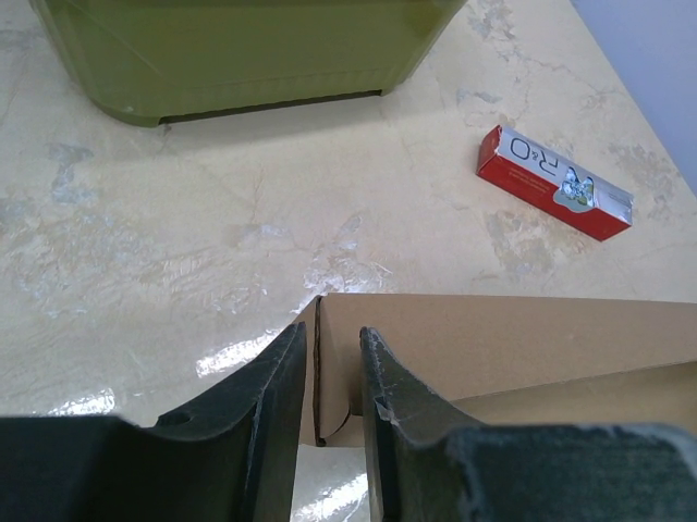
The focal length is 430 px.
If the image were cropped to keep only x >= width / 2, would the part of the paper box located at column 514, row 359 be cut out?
No
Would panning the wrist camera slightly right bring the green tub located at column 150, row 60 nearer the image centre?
No
